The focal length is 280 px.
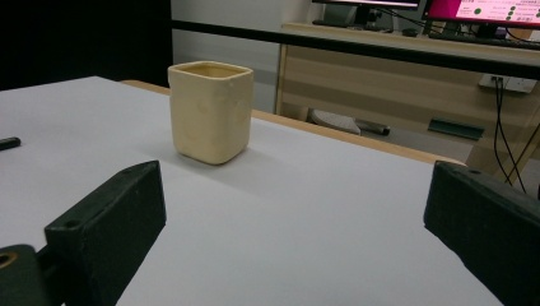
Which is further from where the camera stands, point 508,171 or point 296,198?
point 508,171

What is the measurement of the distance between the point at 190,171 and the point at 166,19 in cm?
145.2

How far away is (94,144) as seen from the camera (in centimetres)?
36.5

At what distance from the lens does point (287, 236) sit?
0.243 metres

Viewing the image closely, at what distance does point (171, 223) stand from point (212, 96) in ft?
0.442

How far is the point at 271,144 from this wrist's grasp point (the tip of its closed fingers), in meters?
0.298

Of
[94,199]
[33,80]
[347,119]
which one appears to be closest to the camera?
[94,199]

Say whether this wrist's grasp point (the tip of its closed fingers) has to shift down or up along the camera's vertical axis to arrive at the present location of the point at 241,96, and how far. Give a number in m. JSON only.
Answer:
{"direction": "up", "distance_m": 0.073}

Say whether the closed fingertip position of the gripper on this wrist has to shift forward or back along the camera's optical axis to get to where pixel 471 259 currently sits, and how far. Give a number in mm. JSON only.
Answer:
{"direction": "back", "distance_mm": 38}

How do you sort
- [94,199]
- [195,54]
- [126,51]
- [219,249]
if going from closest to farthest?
1. [94,199]
2. [219,249]
3. [126,51]
4. [195,54]

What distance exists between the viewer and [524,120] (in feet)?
3.694

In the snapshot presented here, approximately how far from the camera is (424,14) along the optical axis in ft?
4.849

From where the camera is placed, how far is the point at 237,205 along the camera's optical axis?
276mm

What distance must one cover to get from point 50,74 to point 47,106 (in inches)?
35.36

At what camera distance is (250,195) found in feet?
0.959

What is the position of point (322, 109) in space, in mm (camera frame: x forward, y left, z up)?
(1537, -296, 243)

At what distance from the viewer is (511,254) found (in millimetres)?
63

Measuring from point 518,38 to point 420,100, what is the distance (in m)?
0.622

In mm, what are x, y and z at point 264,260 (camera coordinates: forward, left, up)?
(218, 4, -85)

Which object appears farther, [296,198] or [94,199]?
[296,198]

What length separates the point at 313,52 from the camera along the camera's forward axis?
141.9cm

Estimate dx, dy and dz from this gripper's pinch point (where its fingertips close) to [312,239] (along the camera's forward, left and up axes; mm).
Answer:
(130, -29, -69)

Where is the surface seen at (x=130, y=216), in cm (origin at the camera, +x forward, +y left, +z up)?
(7.2, 3.6, -1.6)

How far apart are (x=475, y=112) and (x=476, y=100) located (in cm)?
5.7

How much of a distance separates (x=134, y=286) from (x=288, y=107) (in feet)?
5.275

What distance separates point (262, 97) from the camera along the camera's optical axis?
5.342 feet
